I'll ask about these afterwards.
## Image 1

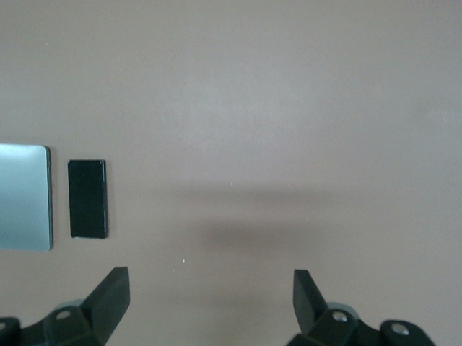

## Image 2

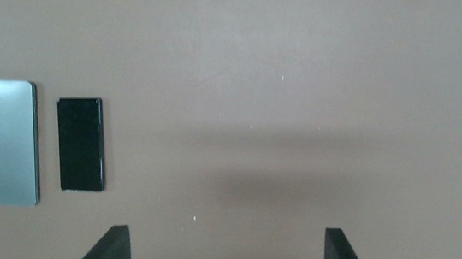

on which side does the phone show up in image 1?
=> left
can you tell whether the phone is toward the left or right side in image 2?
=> left
